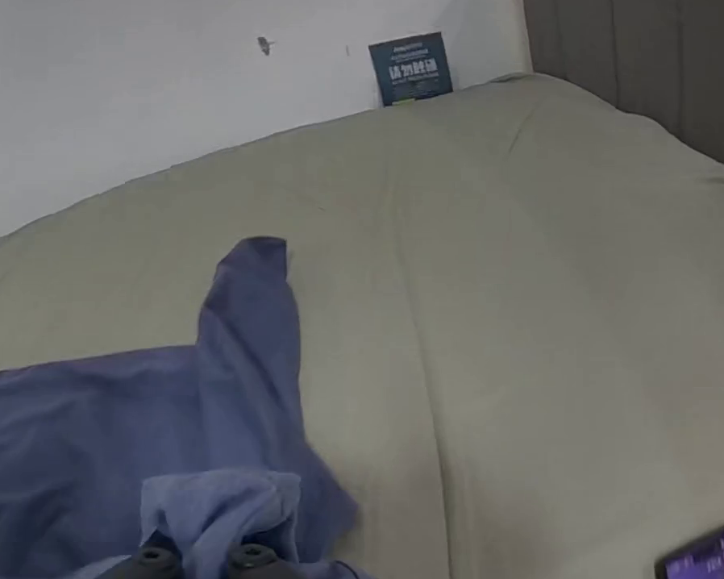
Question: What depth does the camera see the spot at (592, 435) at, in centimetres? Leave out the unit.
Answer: 29.6

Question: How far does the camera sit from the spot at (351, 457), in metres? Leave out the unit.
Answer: 0.308

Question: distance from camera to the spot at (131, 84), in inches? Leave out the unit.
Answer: 34.4

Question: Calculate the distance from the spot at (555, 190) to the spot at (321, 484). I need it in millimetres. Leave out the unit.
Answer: 436

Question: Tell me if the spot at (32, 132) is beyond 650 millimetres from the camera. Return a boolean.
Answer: true

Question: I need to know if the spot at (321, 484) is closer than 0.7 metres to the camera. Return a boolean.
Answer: true

